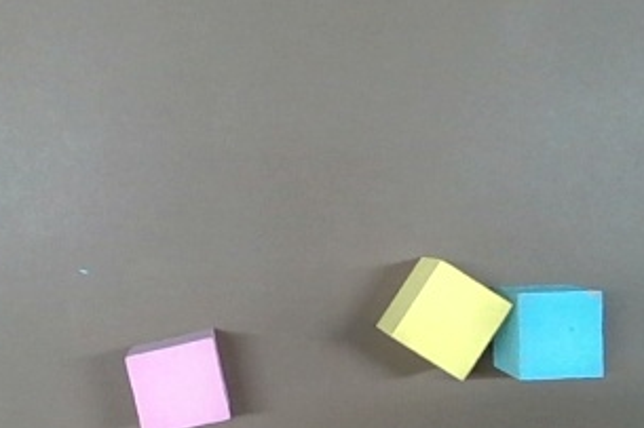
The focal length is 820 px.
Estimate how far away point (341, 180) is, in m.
0.619
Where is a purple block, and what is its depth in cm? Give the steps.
Location: (178, 386)
Opposite edges: (133, 394), (221, 374)
Span in the image = √((221 - 133)² + (394 - 374)²) = 90 px
Physical span ≈ 6.4 cm
Distance from the camera = focal length × physical span / span in the image = 820 × 6.4 / 90 = 58.3 cm
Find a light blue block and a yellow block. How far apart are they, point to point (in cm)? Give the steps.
Light blue block: at (550, 340), depth ≈ 56.7 cm
Yellow block: at (442, 315), depth ≈ 56.6 cm
Offset in the image plane ≈ 7.8 cm
Depth offset = 56.7 - 56.6 = 0.1 cm
Straight-line distance = √(offset in the image plane² + depth offset²) = √(7.8² + 0.1²) = 7.8 cm
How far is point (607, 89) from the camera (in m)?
0.611
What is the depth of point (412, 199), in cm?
61.9
